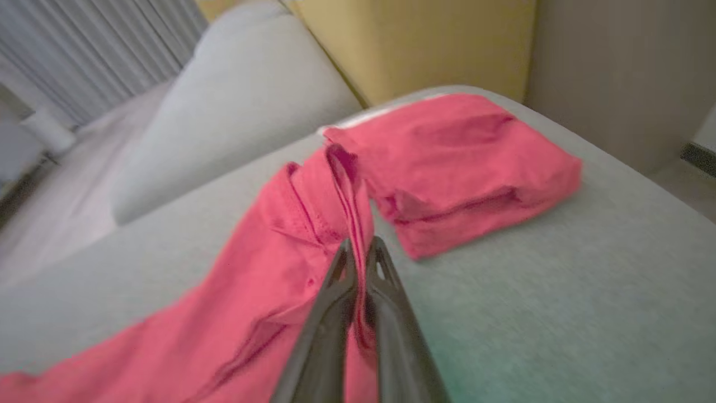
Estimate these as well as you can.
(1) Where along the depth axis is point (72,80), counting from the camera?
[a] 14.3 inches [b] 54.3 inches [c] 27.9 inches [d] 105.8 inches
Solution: [d]
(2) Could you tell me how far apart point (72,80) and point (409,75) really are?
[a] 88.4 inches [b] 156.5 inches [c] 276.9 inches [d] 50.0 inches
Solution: [b]
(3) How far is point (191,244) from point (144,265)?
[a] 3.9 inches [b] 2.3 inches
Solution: [b]
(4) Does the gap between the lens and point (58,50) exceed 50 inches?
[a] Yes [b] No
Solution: [a]
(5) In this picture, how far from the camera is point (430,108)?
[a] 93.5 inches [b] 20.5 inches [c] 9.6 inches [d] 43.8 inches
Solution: [c]
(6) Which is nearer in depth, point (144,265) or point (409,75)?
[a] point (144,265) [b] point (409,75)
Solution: [a]
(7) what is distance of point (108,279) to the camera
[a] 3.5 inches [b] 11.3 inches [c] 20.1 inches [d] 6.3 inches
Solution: [b]
